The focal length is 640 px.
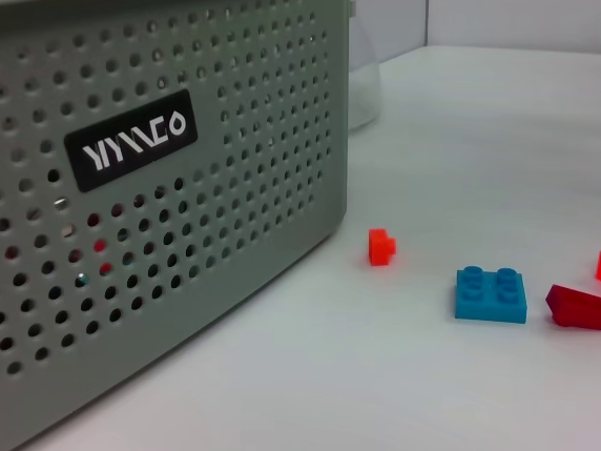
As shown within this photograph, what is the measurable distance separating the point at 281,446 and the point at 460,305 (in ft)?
0.371

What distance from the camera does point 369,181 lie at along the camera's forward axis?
1.553 ft

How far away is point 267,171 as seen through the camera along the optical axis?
12.07 inches

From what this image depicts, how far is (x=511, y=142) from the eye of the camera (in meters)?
0.532

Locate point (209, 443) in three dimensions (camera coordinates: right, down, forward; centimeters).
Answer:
(-3.4, 8.2, 24.1)

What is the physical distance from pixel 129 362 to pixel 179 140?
3.66 inches

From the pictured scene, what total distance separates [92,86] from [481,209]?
272mm

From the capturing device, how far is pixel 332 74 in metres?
0.339

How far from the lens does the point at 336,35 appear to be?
336 mm

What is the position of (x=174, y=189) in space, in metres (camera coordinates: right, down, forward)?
(-0.051, -0.015, 0.260)

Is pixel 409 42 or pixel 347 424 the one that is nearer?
pixel 347 424

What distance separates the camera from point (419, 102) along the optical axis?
66.3 cm

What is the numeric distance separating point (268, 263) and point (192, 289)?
0.053 m

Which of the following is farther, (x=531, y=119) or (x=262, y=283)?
(x=531, y=119)

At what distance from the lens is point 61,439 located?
0.247 meters

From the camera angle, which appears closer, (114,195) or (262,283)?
(114,195)

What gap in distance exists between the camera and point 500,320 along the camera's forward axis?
11.80 inches

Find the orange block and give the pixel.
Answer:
(381, 246)
